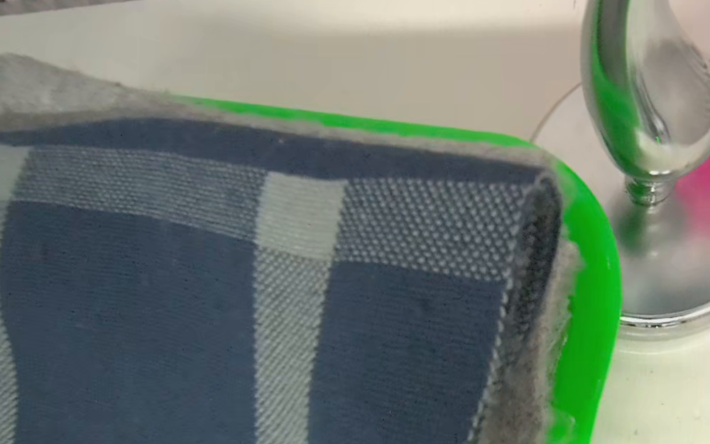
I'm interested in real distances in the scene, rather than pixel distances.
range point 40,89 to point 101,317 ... 11 cm
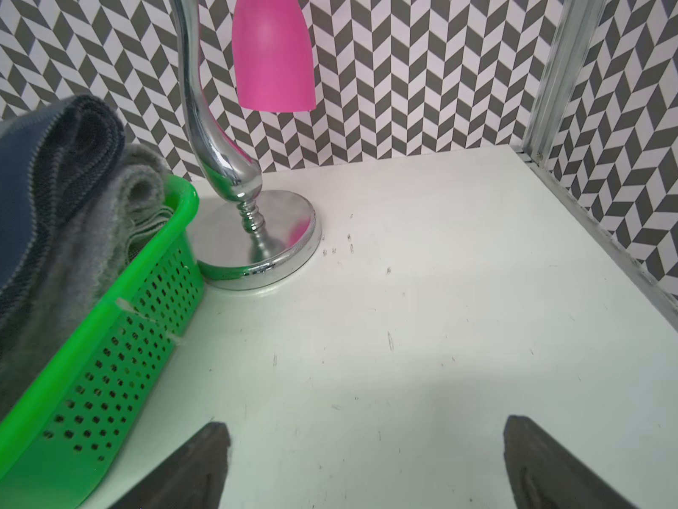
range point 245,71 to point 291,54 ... 5 cm
